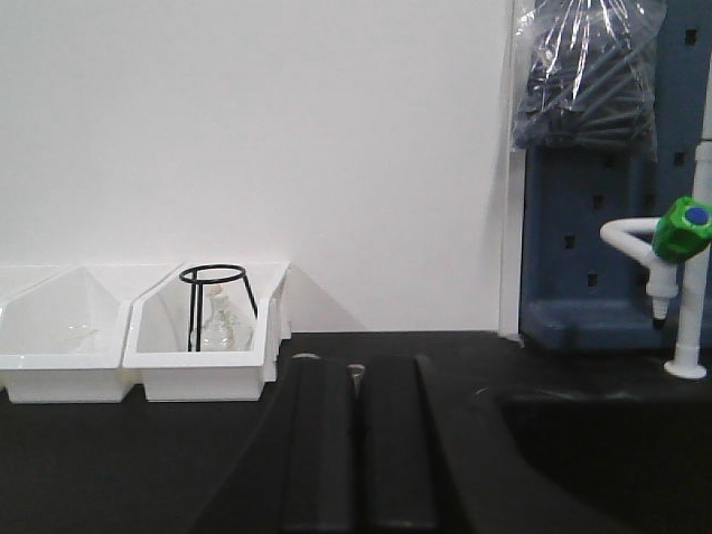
Q1. Which of the two, the spot at 656,317 or the spot at 325,231, is further from the camera?
A1. The spot at 325,231.

Q2. please estimate depth for the spot at 665,41
Report lengths in mm. A rough figure will do. Write numbers in words.
A2. Seven hundred thirteen millimetres.

Q3. Camera-to-spot at 269,334 range (mm)? A rough figure will do. Write numbers in words.
A3. Six hundred fifty-four millimetres.

Q4. So how far away from us is the spot at 350,53 in this picture (mm)? A rough figure will do. Write numbers in words.
A4. Seven hundred fifty-three millimetres.

